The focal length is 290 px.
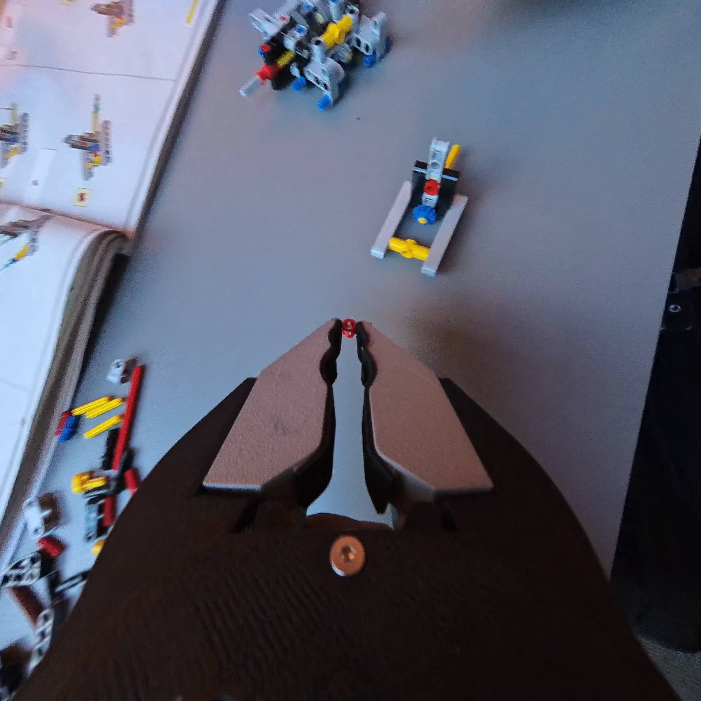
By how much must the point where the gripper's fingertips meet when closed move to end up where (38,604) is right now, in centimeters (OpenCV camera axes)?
(-18.0, 16.2, 1.8)

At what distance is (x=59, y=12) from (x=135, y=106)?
134 millimetres

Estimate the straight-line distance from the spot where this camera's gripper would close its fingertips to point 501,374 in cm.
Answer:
9.2

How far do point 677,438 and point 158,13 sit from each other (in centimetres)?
51.0

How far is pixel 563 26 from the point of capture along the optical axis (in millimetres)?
200

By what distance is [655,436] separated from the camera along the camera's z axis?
0.216 meters

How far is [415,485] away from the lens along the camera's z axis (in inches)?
2.56

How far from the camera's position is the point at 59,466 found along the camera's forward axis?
0.186 meters

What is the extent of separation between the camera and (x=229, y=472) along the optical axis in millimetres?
67

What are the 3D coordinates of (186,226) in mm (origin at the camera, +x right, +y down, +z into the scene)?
(-115, -87, 206)

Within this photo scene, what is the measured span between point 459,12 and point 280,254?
218 millimetres

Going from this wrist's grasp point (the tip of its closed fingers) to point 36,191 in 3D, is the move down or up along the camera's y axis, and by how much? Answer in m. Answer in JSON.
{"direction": "up", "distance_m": 0.103}

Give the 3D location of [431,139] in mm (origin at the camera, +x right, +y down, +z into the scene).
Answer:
(54, -142, 197)

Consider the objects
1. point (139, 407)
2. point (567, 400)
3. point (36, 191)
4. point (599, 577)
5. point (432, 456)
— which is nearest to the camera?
point (599, 577)

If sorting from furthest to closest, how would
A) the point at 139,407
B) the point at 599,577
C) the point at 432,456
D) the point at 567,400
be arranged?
the point at 139,407 → the point at 567,400 → the point at 432,456 → the point at 599,577

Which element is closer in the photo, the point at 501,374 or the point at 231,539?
the point at 231,539

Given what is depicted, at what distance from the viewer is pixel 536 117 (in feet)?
0.628

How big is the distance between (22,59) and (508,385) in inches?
17.74

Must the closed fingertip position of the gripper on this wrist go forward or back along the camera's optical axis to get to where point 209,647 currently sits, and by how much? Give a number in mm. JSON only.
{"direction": "back", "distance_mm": 112}

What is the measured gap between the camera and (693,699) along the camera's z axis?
670 millimetres

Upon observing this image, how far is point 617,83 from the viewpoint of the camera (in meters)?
0.189

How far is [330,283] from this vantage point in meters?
0.188

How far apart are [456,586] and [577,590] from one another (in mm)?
22

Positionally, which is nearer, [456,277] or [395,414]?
[395,414]

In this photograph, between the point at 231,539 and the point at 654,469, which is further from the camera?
the point at 654,469

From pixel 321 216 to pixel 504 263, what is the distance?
4.70 inches

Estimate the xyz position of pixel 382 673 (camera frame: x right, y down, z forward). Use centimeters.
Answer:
(0.4, 4.2, 3.8)
